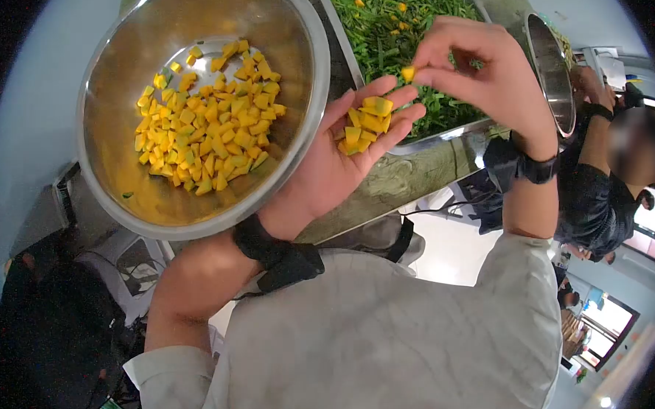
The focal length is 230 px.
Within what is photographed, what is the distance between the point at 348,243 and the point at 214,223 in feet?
0.914

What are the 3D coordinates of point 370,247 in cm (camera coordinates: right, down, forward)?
(7.9, 8.0, 41.3)

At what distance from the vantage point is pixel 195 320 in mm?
204

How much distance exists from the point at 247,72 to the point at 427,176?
298 mm

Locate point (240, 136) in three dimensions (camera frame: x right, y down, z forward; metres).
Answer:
(-0.094, -0.073, 0.225)

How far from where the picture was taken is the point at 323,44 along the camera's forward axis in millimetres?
156

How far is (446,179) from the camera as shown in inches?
13.49

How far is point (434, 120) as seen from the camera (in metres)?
0.280

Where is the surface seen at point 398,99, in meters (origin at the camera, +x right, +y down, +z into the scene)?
(0.069, -0.103, 0.198)

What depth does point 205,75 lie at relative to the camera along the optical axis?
9.07 inches

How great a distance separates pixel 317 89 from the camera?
16.6 cm

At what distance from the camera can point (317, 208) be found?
237mm

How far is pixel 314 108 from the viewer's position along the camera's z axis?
6.69 inches

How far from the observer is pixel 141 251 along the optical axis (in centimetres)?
21.9
